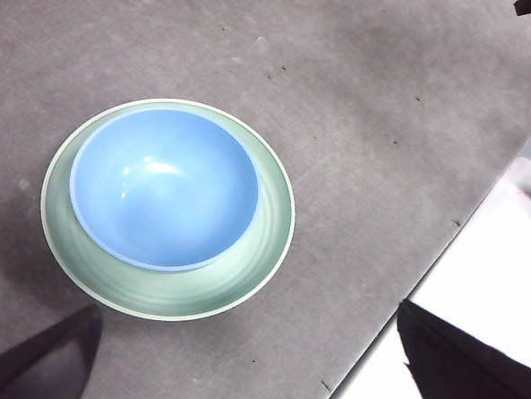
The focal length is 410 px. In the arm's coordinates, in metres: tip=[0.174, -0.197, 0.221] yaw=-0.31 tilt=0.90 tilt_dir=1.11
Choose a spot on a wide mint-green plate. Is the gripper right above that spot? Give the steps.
Wide mint-green plate: pixel (203, 291)
Where the gripper would land: (201, 396)
Offset right in the image ≈ -0.005 m
Offset up in the image ≈ 0.066 m
Image right, in the arm's axes = (cos(yaw), sin(yaw)) = (cos(-0.31), sin(-0.31)) = (0.952, -0.305)
Image up, in the arm's axes = (-sin(yaw), cos(yaw)) = (0.305, 0.952)
Move = offset right × image right + offset up × image up = -0.005 × (0.952, -0.305) + 0.066 × (0.305, 0.952) = (0.015, 0.064) m
New position = tip + move = (0.174, -0.197) + (0.015, 0.064) = (0.189, -0.133) m
Distance to move = √(0.015² + 0.064²) = 0.066 m
Lined up (within 0.02 m)? 0.066 ≥ 0.02, so no
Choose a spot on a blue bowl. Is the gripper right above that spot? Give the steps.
Blue bowl: pixel (164, 183)
Where the gripper would land: (201, 396)
Offset right in the image ≈ -0.044 m
Offset up in the image ≈ 0.167 m
Image right, in the arm's axes = (cos(yaw), sin(yaw)) = (cos(-0.31), sin(-0.31)) = (0.952, -0.305)
Image up, in the arm's axes = (-sin(yaw), cos(yaw)) = (0.305, 0.952)
Move = offset right × image right + offset up × image up = -0.044 × (0.952, -0.305) + 0.167 × (0.305, 0.952) = (0.009, 0.172) m
New position = tip + move = (0.174, -0.197) + (0.009, 0.172) = (0.183, -0.025) m
Distance to move = √(0.009² + 0.172²) = 0.172 m
Lined up (within 0.02 m)? 0.172 ≥ 0.02, so no
